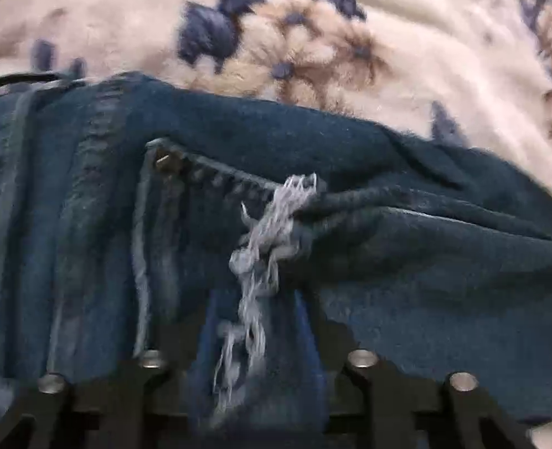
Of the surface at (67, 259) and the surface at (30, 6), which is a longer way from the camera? surface at (30, 6)
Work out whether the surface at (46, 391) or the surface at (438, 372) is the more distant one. surface at (438, 372)
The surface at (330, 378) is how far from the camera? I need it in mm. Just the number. 74
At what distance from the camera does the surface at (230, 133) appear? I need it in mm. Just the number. 129
